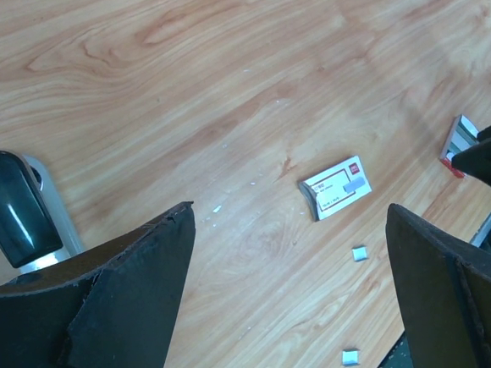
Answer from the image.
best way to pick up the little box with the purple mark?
Grip gently across its narrow sides.

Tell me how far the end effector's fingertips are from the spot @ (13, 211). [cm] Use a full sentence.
The separation between the fingertips and the spot @ (13, 211) measures 15.4 cm.

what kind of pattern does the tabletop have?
It has a light brown wood grain pattern with darker streaks and knots.

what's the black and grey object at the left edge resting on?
On the wooden tabletop.

